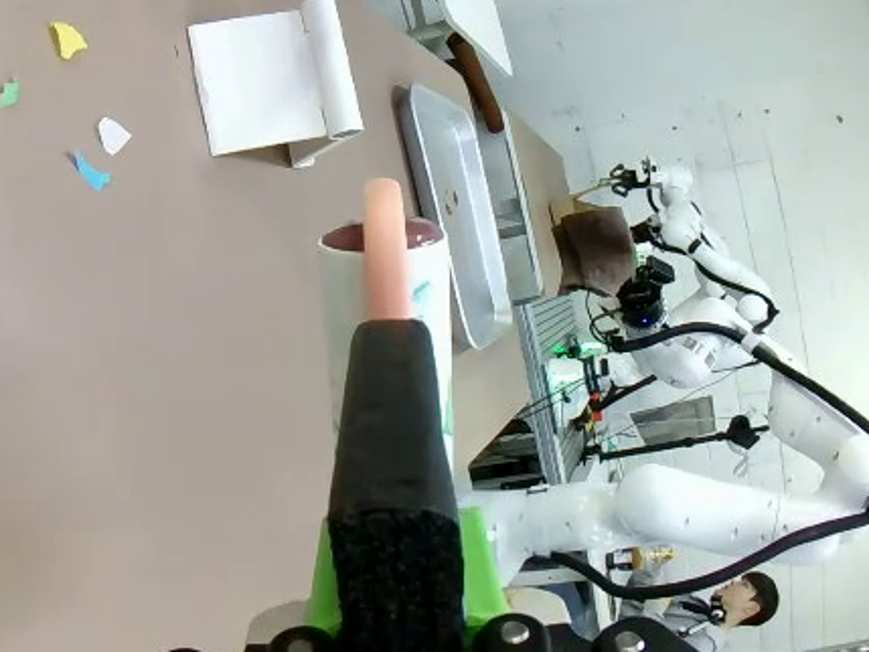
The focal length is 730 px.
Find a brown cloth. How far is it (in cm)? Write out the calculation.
Location: (596, 246)
Edge pixels: (560, 255), (632, 247)
Size in pixels = √((632 - 560)² + (255 - 247)²) = 72 px
Physical size ≈ 11.4 cm
Depth = focal length × physical size / size in pixels = 730 × 11.4 / 72 = 115.6 cm
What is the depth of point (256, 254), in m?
0.533
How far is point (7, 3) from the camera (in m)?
0.320
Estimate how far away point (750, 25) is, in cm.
342.1
